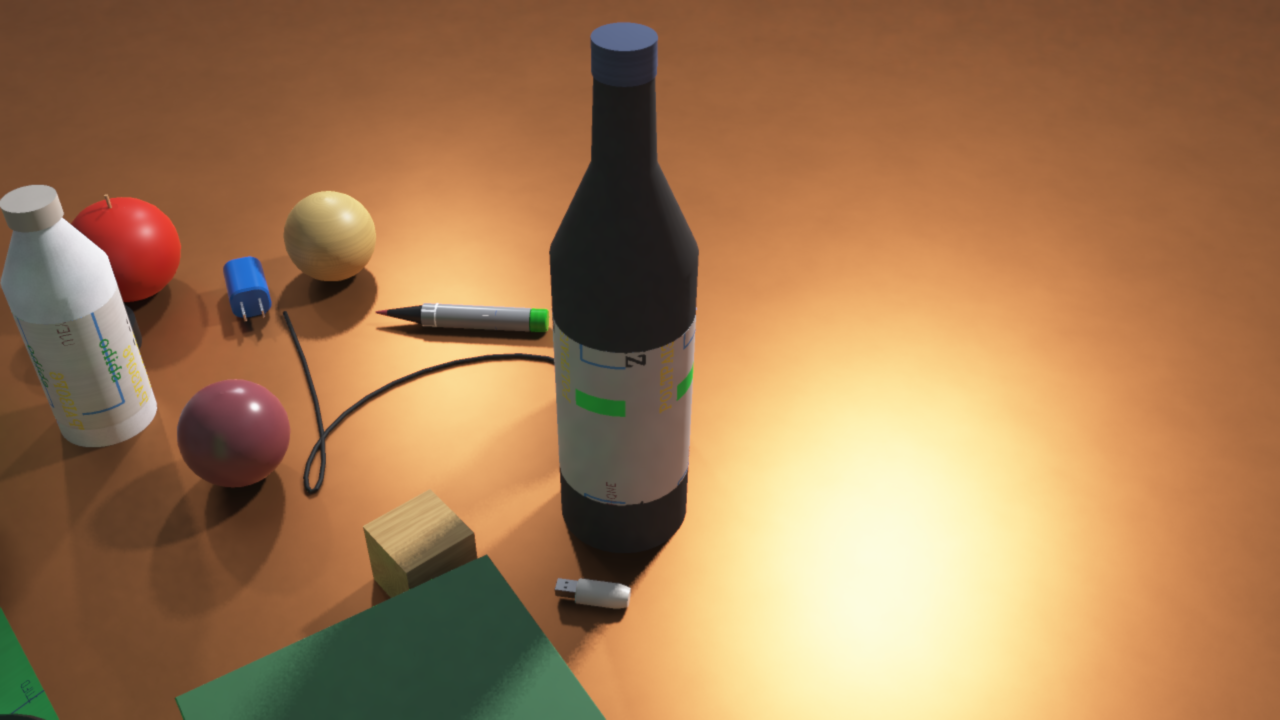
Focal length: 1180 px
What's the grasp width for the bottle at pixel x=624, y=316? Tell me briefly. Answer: A gripper closing on the bottle at pixel x=624, y=316 needs an opening of about 7 cm.
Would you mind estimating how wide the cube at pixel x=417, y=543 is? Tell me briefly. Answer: The cube at pixel x=417, y=543 is roughly 6 cm across.
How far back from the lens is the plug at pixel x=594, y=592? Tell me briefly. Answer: In camera coordinates, the plug at pixel x=594, y=592 has a depth of 65 cm.
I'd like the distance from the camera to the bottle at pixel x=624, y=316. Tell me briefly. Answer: Seen from the camera, the bottle at pixel x=624, y=316 lies at a depth of 58 cm.
